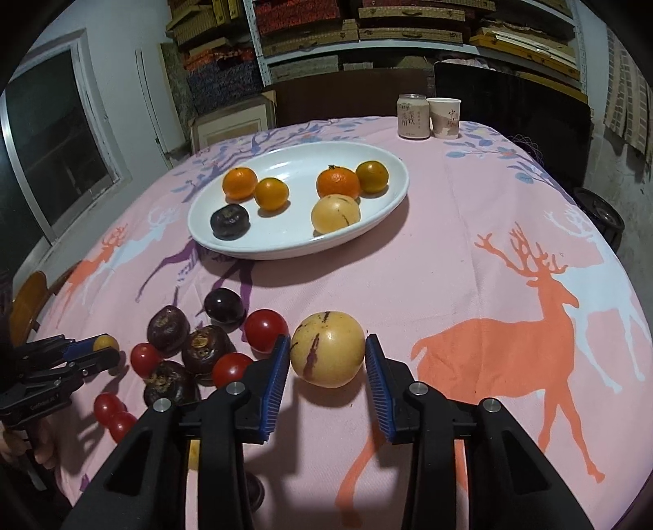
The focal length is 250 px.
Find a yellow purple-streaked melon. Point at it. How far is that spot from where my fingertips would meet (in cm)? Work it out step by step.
Where the fingertips would meet: pixel (330, 347), depth ~ 12.9 cm
Yellow purple-streaked melon: pixel (328, 354), depth ~ 11.4 cm
Ahead = object depth - fingertip depth = 11.4 - 12.9 = -1.5 cm
Right of the fingertips ~ -0.1 cm
Down from the fingertips ~ -0.1 cm
Distance = sqrt(ahead**2 + right**2 + down**2) = sqrt((-1.5)**2 + (-0.1)**2 + (-0.1)**2) = 1.5 cm
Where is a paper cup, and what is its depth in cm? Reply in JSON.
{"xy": [445, 117], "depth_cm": 37.6}
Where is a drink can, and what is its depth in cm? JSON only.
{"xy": [414, 116], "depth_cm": 38.5}
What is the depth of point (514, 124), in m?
0.82
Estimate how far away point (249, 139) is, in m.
0.60
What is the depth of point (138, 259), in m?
0.28
